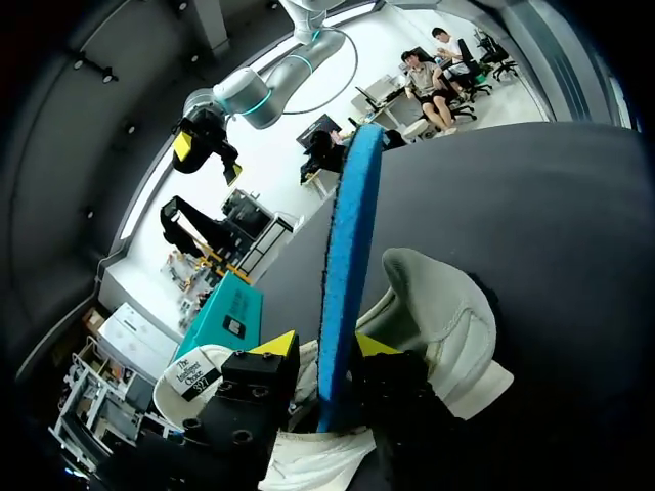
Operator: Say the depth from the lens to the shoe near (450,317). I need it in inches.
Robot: 2.9 in
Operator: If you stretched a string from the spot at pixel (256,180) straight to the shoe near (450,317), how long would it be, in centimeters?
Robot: 305.7 cm
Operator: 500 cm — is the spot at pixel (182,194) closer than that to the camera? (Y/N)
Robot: Y
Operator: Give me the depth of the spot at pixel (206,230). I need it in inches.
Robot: 84.3 in
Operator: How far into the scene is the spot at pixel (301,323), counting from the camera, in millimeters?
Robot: 372 mm
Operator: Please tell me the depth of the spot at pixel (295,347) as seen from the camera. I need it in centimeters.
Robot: 10.6 cm
